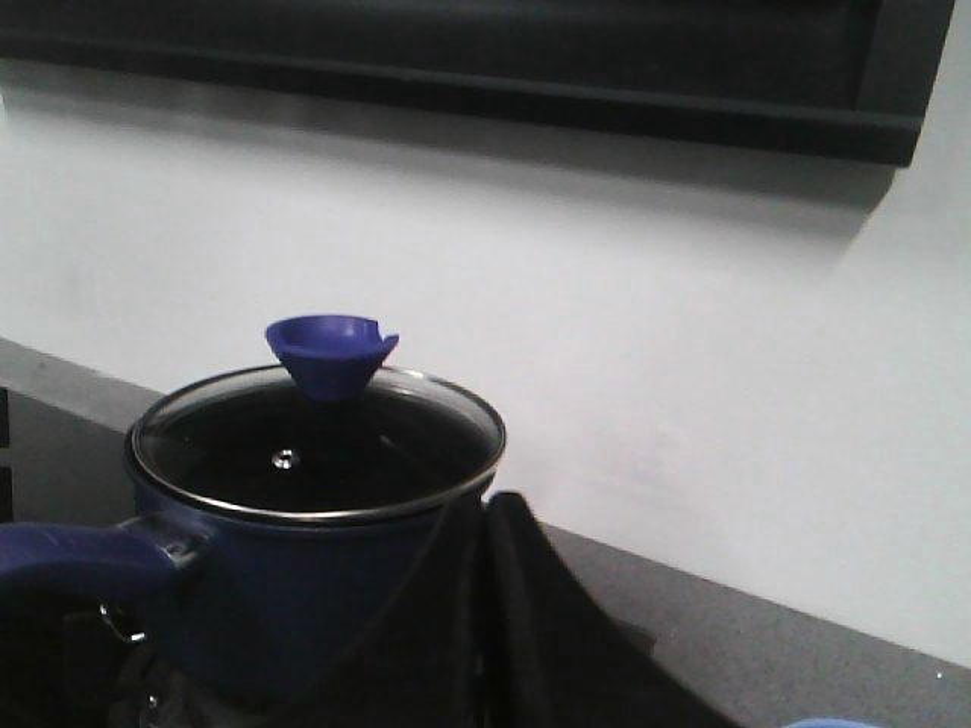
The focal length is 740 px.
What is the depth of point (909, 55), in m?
0.401
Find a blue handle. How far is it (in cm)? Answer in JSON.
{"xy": [126, 561], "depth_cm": 25.9}
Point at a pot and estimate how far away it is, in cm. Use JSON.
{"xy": [295, 484], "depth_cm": 30.3}
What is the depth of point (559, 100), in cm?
49.8
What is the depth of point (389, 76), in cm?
54.4
